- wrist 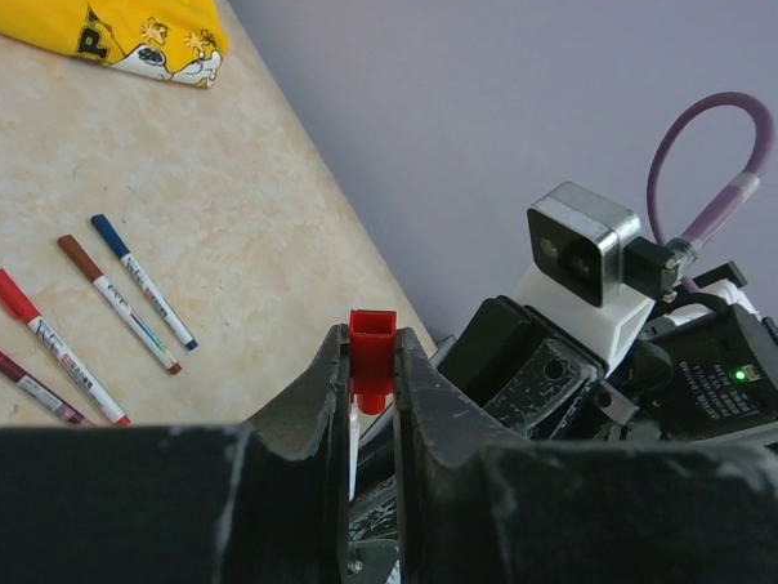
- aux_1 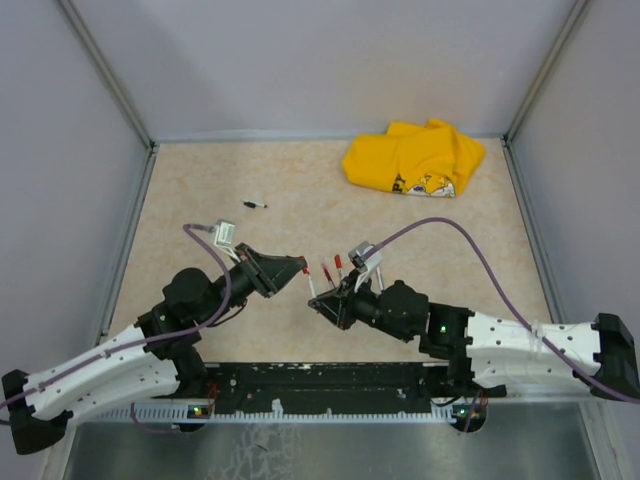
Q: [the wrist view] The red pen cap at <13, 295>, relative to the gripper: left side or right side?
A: Left
